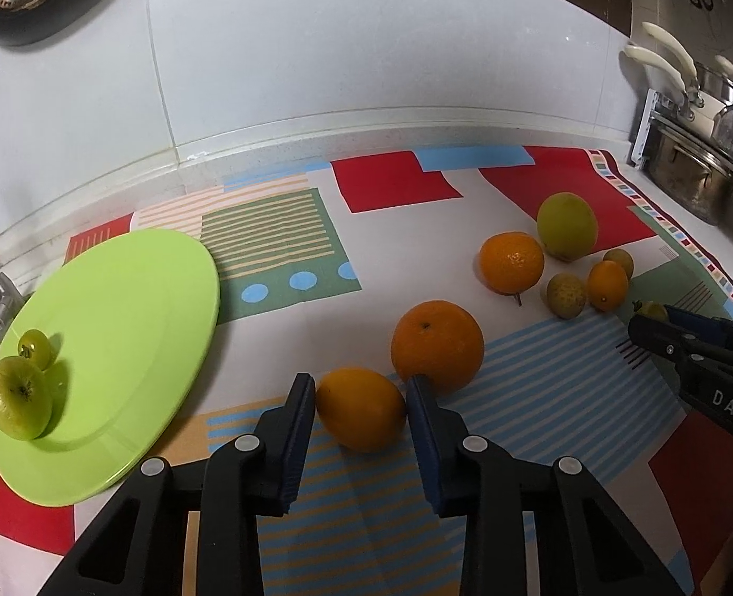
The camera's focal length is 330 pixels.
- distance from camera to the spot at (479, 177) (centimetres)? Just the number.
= 30.1
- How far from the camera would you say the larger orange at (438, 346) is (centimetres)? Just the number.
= 12.4
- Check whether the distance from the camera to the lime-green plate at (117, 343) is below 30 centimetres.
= Yes.
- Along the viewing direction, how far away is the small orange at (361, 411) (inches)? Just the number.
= 4.3
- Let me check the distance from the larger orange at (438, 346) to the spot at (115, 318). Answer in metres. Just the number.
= 0.202
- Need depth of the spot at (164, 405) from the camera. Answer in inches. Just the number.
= 4.7
